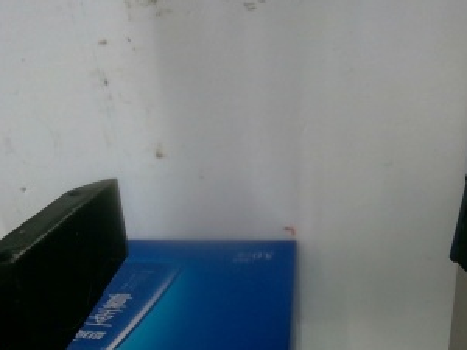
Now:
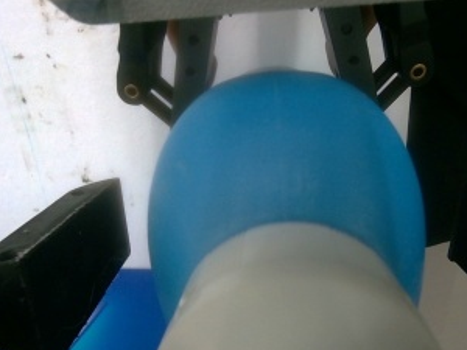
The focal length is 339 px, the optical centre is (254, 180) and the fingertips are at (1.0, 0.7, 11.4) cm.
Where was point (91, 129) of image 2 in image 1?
[164, 108]
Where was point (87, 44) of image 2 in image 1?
[164, 26]
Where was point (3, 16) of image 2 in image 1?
[91, 6]
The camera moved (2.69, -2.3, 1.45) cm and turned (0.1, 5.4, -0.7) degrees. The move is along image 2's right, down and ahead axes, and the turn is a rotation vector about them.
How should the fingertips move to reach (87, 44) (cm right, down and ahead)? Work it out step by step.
Match in image 1: (164, 26)
Lens distortion: small
Corrected for the turn = (164, 26) rotated by (-0.1, -5.4, 0.7) degrees = (131, 21)
Parallax in x = 131 - 87 = 44 px
Pixels from centre = 131 - 254 = -123 px
Depth = (focal length × move right - pixels from centre × move ahead) / parallax = (339 × 2.69 - (-123) × 1.45) / 44 = (911.91 - (-178.35)) / 44 = 1090.26 / 44 = 24.8 cm
Right of the camera ≈ -12.3 cm
Down from the camera ≈ -10.1 cm
Offset = (right, down, depth) - fingertips = (-12.3, -10.1, 24.8) - (1.0, 0.7, 11.4) = (-13.3, -10.8, 13.4) cm
Is that point where the fingertips would close? no
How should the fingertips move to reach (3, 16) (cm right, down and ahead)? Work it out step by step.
Match in image 1: (91, 6)
Lens distortion: small
Corrected for the turn = (91, 6) rotated by (-0.1, -5.4, 0.7) degrees = (52, -5)
Parallax in x = 52 - 3 = 49 px
Pixels from centre = 52 - 254 = -202 px
Depth = (focal length × move right - pixels from centre × move ahead) / parallax = (339 × 2.69 - (-202) × 1.45) / 49 = (911.91 - (-292.9)) / 49 = 1204.81 / 49 = 24.6 cm
Right of the camera ≈ -18.4 cm
Down from the camera ≈ -12.0 cm
Offset = (right, down, depth) - fingertips = (-18.4, -12.0, 24.6) - (1.0, 0.7, 11.4) = (-19.4, -12.7, 13.2) cm
Is that point where the fingertips would close? no
